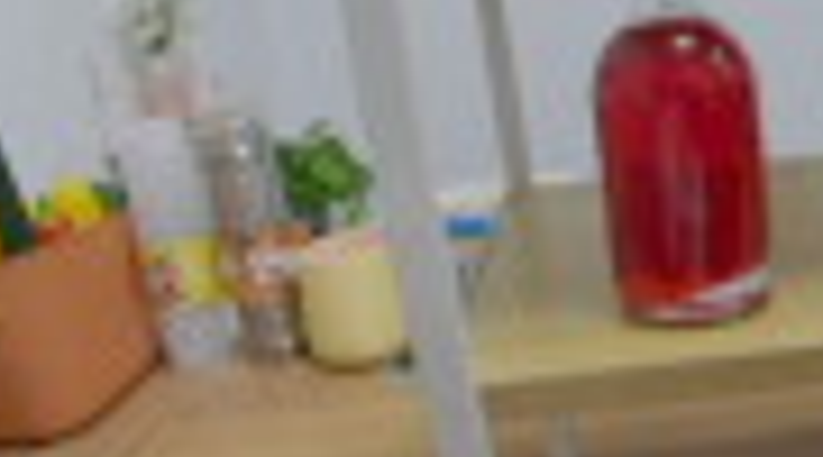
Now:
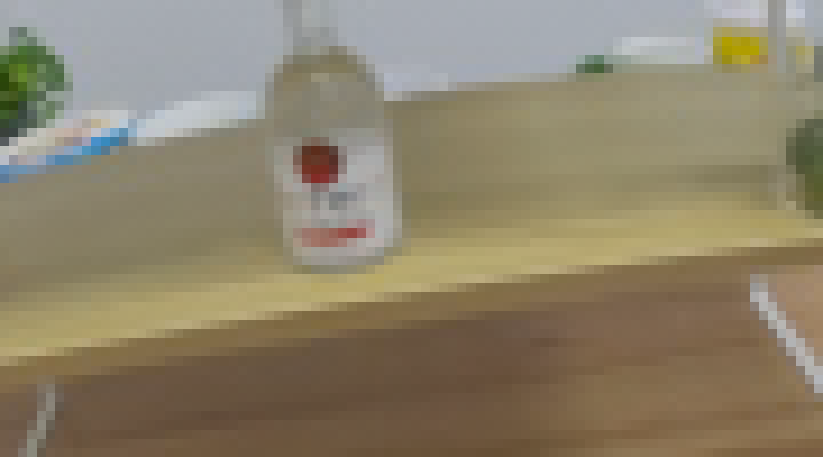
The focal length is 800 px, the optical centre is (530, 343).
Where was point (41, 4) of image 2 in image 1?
[314, 114]
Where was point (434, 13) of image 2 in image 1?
hidden
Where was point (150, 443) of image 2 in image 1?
out of view
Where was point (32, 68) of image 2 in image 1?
[333, 165]
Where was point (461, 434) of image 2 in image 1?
out of view
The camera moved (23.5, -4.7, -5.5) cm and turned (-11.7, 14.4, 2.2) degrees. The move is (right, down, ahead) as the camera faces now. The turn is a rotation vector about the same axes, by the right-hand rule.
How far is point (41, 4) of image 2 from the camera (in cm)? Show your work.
In image 1: (314, 114)
Lens distortion: too large to triangulate
Depth ≈ 167.1 cm
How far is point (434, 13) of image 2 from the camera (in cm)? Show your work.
In image 1: hidden, so can't triangulate
Depth ≈ 193.4 cm
